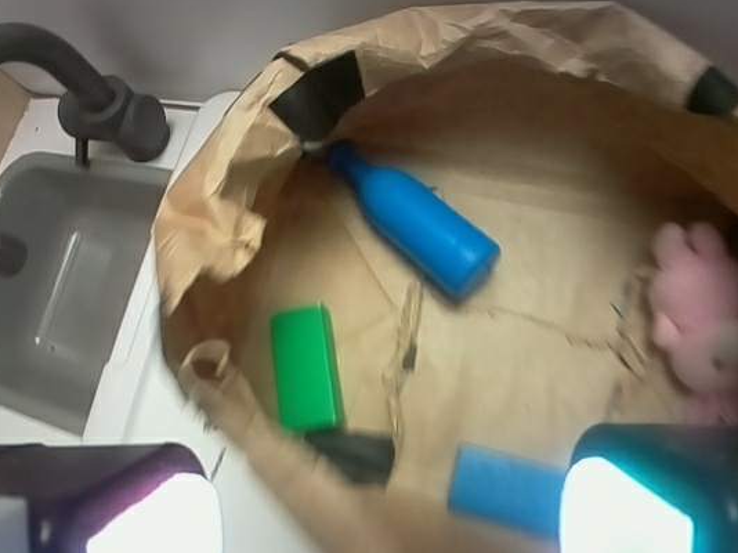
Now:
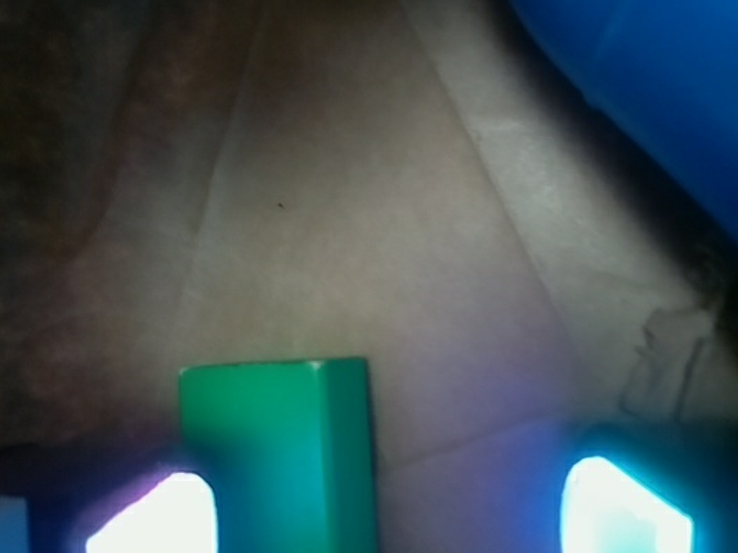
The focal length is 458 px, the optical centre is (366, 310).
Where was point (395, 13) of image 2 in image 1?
[295, 210]
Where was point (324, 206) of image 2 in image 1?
[278, 272]
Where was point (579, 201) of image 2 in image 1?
[357, 258]
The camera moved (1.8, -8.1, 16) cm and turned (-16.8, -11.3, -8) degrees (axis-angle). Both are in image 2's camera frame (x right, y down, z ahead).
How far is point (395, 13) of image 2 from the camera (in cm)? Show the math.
In image 1: (295, 210)
Lens distortion: too large to triangulate
Depth by eye ≈ 8.5 cm
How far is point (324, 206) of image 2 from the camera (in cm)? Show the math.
In image 1: (278, 272)
Lens distortion: small
With the camera's turn undone = (278, 272) rotated by (16.8, 11.3, 8) degrees = (383, 125)
Disparity in y = 125 − 206 = -81 px
Pixels from centre = 125 − 310 = -185 px
Depth = (focal length × move down − pixels from centre × move ahead) / disparity = (458 × (-8.1) − (-185) × 16) / (-81) = (-3709.8 − (-2960)) / (-81) = -749.8 / (-81) = 9.3 cm
